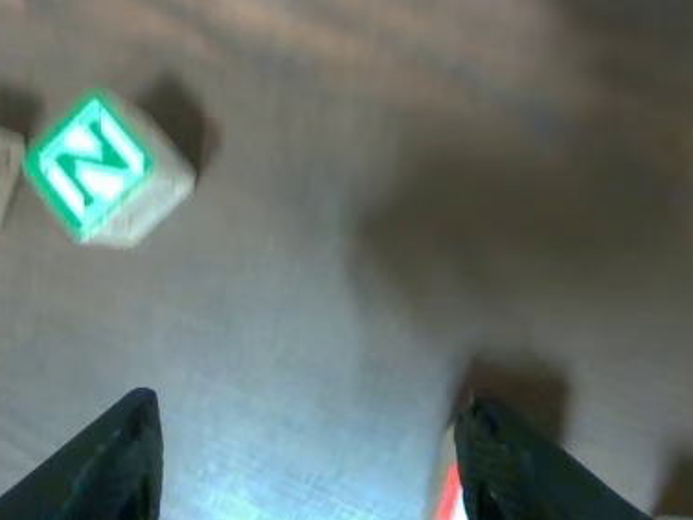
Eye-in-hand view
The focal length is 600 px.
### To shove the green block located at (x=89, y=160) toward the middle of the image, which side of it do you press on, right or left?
left

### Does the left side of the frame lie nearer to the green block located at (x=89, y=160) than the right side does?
yes

